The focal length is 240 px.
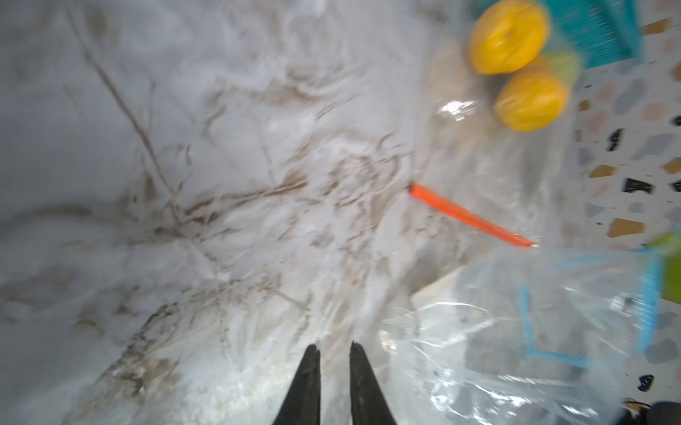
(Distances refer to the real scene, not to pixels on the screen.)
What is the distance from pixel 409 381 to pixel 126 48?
29.3 centimetres

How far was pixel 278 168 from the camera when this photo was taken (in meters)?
0.163

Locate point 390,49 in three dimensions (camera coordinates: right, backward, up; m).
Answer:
(0.051, -0.228, 0.154)

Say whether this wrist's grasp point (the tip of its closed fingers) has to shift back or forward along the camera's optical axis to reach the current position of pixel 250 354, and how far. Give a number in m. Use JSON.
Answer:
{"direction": "forward", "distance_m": 0.051}

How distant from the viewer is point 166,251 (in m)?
0.127

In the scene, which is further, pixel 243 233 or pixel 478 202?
pixel 478 202

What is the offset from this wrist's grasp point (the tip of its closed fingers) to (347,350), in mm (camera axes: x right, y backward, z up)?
(8, -87, -42)

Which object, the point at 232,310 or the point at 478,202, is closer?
the point at 232,310

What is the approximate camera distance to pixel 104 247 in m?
0.115

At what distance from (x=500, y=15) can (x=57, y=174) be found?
385 mm

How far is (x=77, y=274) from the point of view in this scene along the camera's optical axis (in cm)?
10.9

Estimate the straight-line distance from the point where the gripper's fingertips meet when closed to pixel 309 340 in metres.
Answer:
0.078

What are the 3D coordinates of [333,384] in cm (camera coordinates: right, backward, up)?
(-0.2, -17.4, -11.2)

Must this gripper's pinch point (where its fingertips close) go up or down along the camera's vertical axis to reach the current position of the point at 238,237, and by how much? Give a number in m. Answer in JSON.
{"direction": "up", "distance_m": 0.041}

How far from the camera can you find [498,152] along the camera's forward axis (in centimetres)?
33.0

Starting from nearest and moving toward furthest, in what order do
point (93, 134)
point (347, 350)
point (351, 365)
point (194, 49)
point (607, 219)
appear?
point (351, 365) → point (93, 134) → point (194, 49) → point (347, 350) → point (607, 219)

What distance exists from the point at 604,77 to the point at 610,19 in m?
0.324

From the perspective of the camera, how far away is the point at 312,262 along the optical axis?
171 millimetres

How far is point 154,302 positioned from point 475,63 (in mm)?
379

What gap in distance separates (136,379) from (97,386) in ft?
0.046

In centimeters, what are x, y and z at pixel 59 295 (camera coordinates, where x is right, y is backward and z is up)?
(-12.3, -10.6, -3.1)

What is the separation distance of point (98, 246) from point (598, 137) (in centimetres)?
83.6

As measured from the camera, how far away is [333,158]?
7.33 inches

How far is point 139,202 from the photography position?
123mm

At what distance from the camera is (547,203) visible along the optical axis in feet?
1.343

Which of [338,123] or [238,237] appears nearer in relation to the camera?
[238,237]

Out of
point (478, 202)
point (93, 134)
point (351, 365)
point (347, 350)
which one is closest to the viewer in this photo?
point (351, 365)
